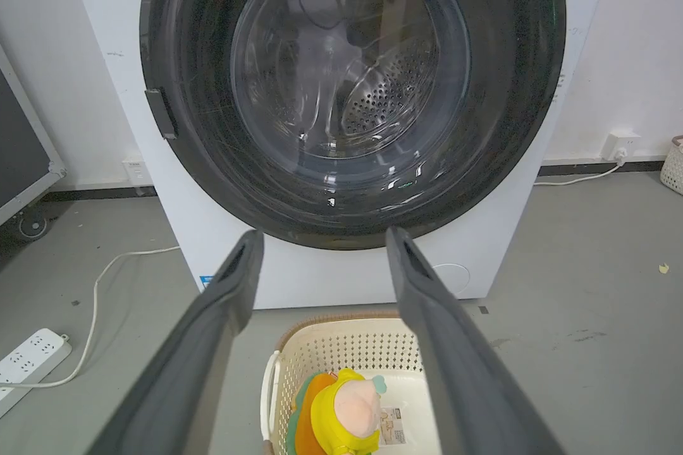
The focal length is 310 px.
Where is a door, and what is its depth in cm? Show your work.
Position in the image: (499, 146)
Opposite edges: (159, 125), (540, 125)
Size in the image = 540 - 159 = 381 px
True size ≈ 47.8 cm
Depth = focal length * true size / size in the image = 310 * 47.8 / 381 = 38.9 cm
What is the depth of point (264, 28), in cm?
37.8
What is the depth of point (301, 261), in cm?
58.1
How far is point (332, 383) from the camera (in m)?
0.487
